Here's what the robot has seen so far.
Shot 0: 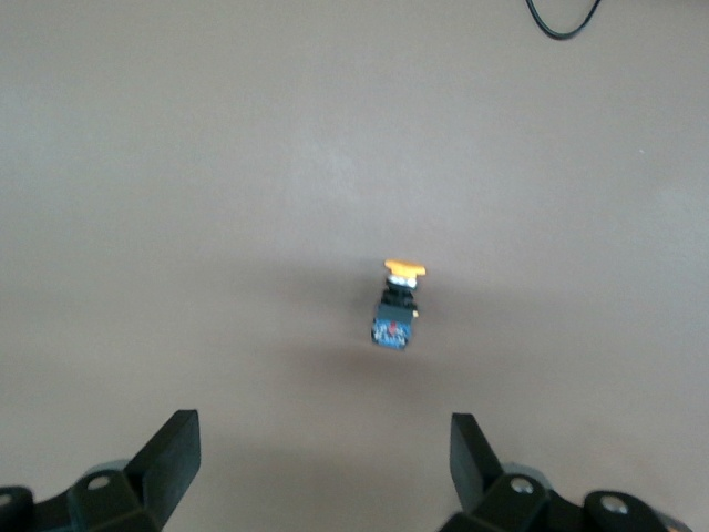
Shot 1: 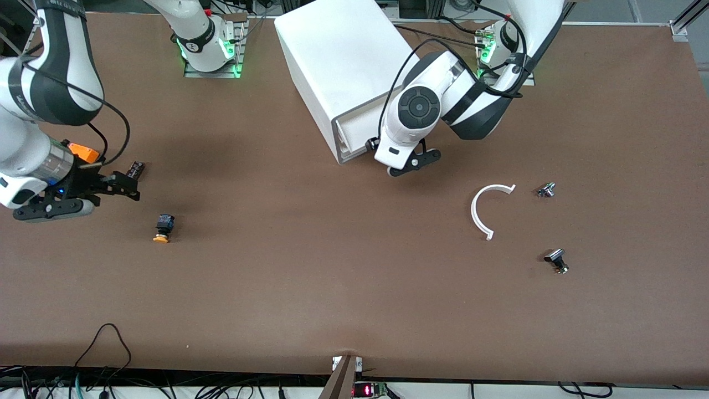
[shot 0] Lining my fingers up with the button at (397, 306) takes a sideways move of 5.0 centimeters right.
